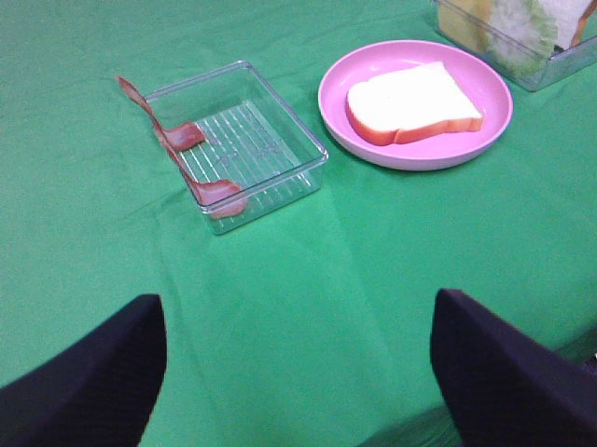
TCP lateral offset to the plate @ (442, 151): 6.4 in right
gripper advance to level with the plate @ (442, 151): 14.8 in
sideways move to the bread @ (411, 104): 5.3 in right
